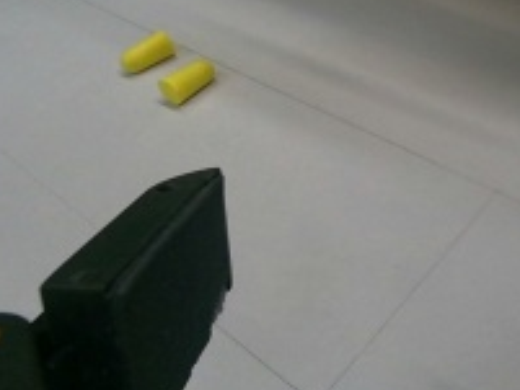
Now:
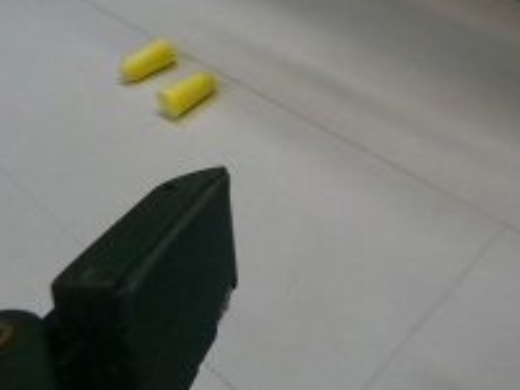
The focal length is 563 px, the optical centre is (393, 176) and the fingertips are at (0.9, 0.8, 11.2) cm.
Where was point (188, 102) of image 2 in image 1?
[189, 91]
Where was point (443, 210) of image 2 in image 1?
[436, 181]
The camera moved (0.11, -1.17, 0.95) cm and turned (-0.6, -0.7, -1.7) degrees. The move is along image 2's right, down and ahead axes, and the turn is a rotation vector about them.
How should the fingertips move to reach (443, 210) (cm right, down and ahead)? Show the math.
In image 1: (436, 181)
Lens distortion: small
Without the rotation = (436, 181) rotated by (0.6, 0.7, 1.7) degrees = (443, 176)
Parallax in y = 176 - 210 = -34 px
Pixels from centre = 176 - 176 = 0 px
Depth = (focal length * move down - pixels from centre * move ahead) / parallax = (563 * (-1.17) - 0 * 0.95) / (-34) = (-658.71 - 0) / (-34) = -658.71 / (-34) = 19.4 cm
Right of the camera = (x - centre x) * depth / focal length = (443 - 393) * 19.4 / 563 = 1.7 cm
Down from the camera = (y - centre y) * depth / focal length = (210 - 176) * 19.4 / 563 = 1.2 cm
Offset = (right, down, depth) - fingertips = (1.7, 1.2, 19.4) - (0.9, 0.8, 11.2) = (0.8, 0.4, 8.2) cm
If I closed now, would that point be between the fingertips? no
